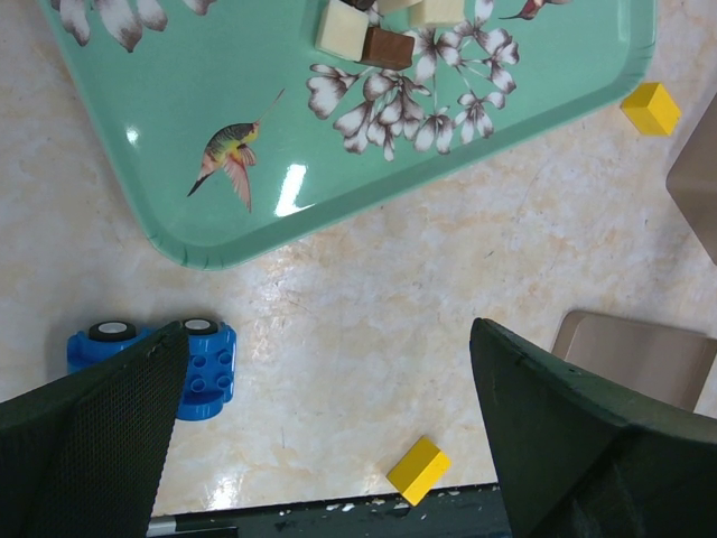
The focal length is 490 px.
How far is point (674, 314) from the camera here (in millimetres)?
612

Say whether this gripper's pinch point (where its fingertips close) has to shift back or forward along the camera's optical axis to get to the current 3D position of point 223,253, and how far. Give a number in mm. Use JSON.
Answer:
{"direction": "forward", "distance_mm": 143}

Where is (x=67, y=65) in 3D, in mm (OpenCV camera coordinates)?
(-139, -97, 221)

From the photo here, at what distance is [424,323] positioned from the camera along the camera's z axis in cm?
40.4

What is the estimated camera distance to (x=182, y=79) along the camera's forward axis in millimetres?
259

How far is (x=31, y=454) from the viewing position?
0.223ft

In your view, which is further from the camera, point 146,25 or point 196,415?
point 196,415

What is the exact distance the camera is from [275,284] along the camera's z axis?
32.5cm

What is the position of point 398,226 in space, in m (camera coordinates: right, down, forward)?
(0.029, -0.031, 0.365)

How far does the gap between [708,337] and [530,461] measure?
0.695 meters

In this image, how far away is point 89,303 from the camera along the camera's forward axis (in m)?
0.268

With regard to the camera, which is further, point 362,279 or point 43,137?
point 362,279

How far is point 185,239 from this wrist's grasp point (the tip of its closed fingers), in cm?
16.8

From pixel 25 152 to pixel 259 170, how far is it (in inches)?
4.88

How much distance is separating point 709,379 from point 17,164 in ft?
2.784

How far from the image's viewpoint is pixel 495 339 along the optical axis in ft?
0.422

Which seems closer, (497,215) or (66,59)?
(66,59)

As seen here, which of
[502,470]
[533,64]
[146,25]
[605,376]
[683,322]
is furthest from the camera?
[683,322]

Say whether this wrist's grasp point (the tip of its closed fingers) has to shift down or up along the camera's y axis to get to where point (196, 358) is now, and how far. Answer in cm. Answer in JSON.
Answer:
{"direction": "down", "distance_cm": 3.4}

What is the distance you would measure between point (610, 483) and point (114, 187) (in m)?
0.264

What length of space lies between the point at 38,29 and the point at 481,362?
25.2 cm

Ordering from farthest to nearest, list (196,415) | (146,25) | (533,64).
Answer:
(533,64), (196,415), (146,25)

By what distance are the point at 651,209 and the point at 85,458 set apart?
0.578 m

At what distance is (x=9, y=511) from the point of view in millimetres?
63

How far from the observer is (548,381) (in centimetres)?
9.8

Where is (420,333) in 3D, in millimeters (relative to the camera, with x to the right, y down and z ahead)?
(51, 53, 405)

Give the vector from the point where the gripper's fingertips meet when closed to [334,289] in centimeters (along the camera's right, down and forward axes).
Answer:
(-0.9, -0.4, 20.1)
